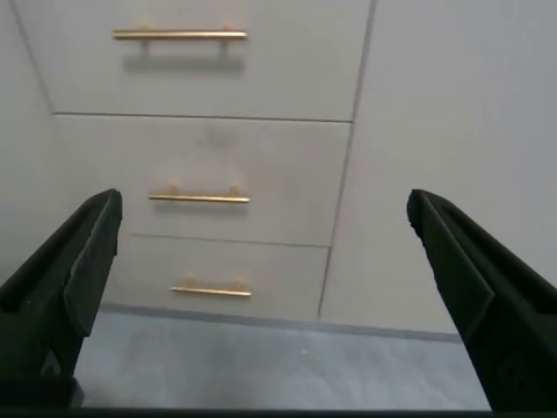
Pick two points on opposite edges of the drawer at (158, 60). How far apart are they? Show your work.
True size ≈ 39.8 cm
Opposite edges: (35, 60), (360, 60)
Size in the image = 360 − 35 = 325 px
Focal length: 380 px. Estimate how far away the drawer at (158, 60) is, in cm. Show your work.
Distance from the camera = focal length × true size ÷ size in the image = 380 × 39.8 ÷ 325 = 46.5 cm
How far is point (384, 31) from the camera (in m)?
0.409
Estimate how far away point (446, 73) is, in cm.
43.0
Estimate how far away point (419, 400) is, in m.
0.681
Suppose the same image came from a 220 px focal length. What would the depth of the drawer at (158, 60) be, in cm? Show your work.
Distance from the camera = focal length × true size ÷ size in the image = 220 × 39.8 ÷ 325 = 26.9 cm
